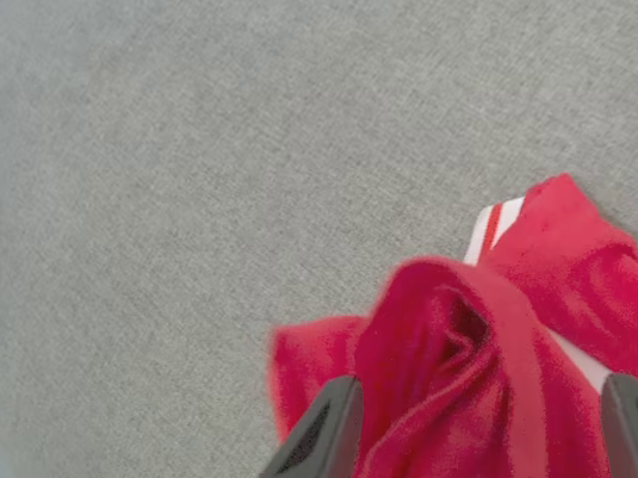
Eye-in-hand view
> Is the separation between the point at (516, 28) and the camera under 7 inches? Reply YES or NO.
NO.
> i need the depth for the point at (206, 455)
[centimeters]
Around 24.1 centimeters.
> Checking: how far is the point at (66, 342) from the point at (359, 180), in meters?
Around 0.163 meters.
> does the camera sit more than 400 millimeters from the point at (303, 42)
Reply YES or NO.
NO.
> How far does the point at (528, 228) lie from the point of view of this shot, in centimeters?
Around 16.9 centimeters.
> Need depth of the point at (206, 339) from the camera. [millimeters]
Around 251 millimeters.
